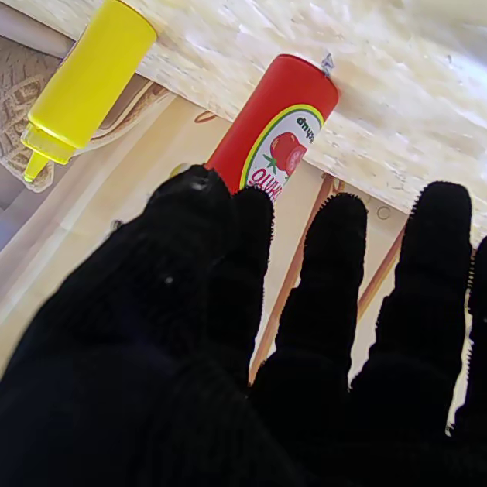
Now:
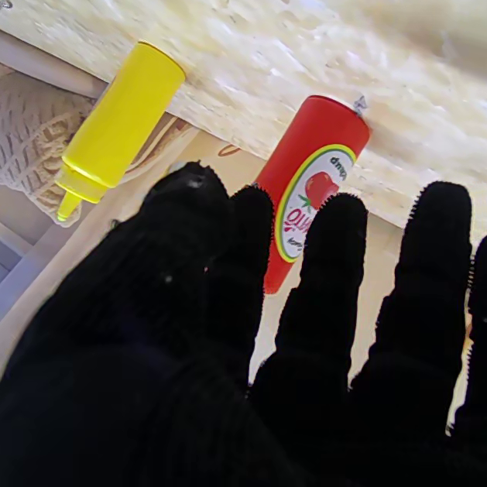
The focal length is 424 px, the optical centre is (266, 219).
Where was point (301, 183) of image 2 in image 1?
[266, 143]
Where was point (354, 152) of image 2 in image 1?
[322, 113]
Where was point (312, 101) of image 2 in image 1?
[281, 61]
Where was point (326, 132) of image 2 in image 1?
[293, 91]
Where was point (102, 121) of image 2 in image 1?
[69, 79]
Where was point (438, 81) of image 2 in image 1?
[399, 36]
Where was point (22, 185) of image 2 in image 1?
out of view
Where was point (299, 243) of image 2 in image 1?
hidden
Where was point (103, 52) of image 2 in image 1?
[74, 8]
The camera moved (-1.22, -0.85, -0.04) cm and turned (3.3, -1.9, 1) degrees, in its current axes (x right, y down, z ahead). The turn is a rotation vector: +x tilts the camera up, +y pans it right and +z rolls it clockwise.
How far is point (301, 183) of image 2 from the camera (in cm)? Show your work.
Match in image 1: (266, 143)
Lens distortion: small
Without the rotation = (266, 143) rotated by (-3.3, 1.9, -1) degrees = (279, 168)
Parallax in x = 279 - 301 = -22 px
Pixels from centre = 279 - 266 = 13 px
Depth = (focal length × move right - pixels from centre × move ahead) / parallax = (424 × (-1.22) - 13 × (-0.04)) / (-22) = (-517.28 - (-0.52)) / (-22) = -516.76 / (-22) = 23.5 cm
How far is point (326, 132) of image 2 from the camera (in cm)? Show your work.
Match in image 1: (293, 91)
Lens distortion: small
Without the rotation = (293, 91) rotated by (-3.3, 1.9, -1) degrees = (305, 116)
Parallax in x = 305 - 326 = -21 px
Pixels from centre = 305 - 266 = 39 px
Depth = (focal length × move right - pixels from centre × move ahead) / parallax = (424 × (-1.22) - 39 × (-0.04)) / (-21) = (-517.28 - (-1.56)) / (-21) = -515.72 / (-21) = 24.6 cm
